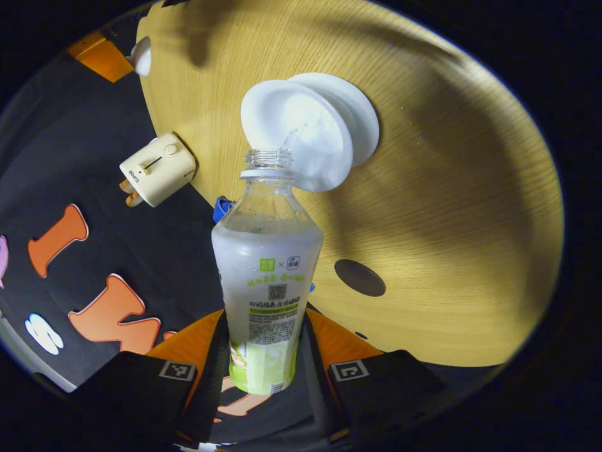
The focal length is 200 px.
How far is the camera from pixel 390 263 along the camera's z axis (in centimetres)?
24.9

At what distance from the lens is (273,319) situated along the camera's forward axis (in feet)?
0.300

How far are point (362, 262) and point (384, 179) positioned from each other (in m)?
0.157

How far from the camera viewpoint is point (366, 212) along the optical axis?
0.215 meters

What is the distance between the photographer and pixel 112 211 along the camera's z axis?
388 mm

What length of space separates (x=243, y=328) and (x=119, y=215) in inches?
23.26

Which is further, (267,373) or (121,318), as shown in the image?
(121,318)

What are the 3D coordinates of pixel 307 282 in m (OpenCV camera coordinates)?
(0.004, 0.033, 0.100)

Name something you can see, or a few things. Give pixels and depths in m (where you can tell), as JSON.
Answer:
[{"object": "toaster", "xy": [156, 169], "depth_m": 0.324}, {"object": "water bottle", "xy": [265, 263]}, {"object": "white teacup", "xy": [294, 135]}, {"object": "dark round coaster", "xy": [360, 277], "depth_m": 0.321}]

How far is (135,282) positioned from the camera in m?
0.391

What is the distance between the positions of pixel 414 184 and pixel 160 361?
0.219 meters

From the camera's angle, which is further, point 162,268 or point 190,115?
point 162,268

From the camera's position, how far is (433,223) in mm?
165

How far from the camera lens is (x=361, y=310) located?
0.424 m

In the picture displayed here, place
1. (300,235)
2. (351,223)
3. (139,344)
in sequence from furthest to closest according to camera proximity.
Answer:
(139,344)
(351,223)
(300,235)

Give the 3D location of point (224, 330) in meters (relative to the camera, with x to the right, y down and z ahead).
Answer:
(-0.046, 0.077, 0.106)

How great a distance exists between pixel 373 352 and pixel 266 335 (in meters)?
0.060

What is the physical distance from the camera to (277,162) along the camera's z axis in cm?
9.3
